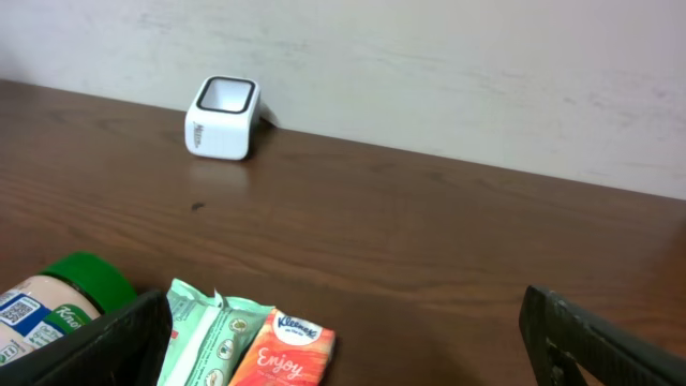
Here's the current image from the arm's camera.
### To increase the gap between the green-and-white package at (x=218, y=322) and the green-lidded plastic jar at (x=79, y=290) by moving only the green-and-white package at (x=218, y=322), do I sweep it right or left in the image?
right

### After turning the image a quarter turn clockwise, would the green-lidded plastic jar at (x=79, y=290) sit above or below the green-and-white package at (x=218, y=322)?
above

